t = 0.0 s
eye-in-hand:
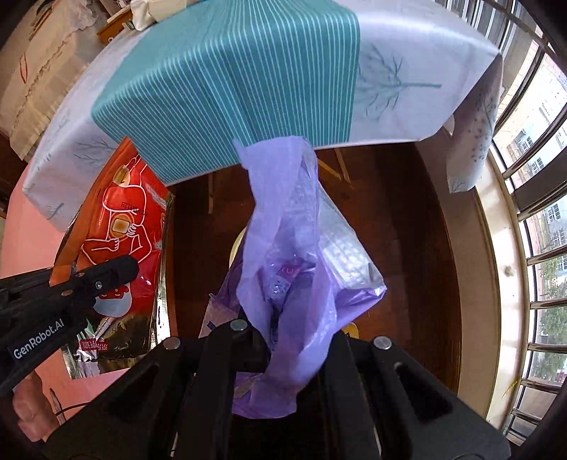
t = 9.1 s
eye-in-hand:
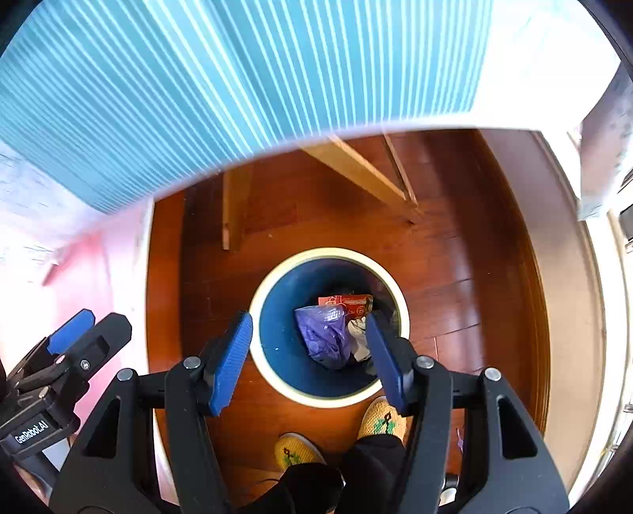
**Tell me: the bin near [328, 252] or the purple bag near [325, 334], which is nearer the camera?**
bin

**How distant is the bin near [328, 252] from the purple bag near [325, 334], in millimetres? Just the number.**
209

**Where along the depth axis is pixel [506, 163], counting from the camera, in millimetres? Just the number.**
492

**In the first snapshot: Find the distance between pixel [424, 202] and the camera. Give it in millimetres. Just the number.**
705

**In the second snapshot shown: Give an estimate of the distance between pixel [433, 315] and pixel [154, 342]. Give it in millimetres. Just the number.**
660

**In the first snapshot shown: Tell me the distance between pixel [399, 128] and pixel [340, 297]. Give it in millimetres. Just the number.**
185

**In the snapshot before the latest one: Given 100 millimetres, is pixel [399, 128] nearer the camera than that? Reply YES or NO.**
NO.

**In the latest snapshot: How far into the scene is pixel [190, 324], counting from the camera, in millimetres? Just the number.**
659

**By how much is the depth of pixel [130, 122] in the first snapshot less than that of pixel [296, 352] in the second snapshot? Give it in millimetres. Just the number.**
348

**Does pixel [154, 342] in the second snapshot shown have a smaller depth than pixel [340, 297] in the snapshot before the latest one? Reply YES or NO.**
NO.

